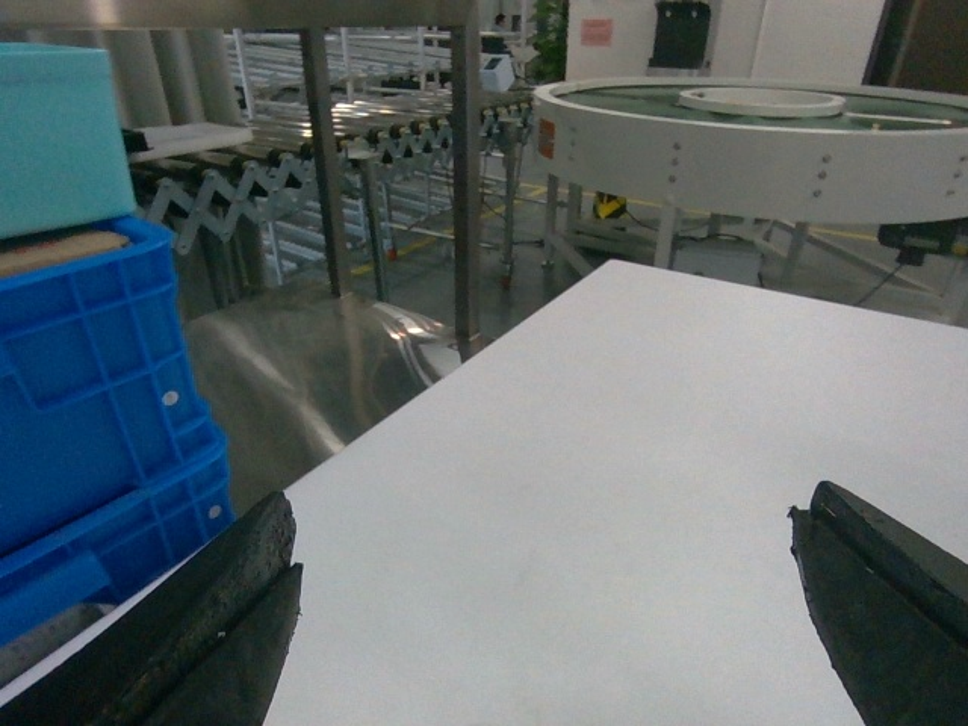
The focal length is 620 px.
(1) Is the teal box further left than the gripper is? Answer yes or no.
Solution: Yes.
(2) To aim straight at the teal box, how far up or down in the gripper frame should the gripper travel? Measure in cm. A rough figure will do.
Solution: Up: 1 cm.
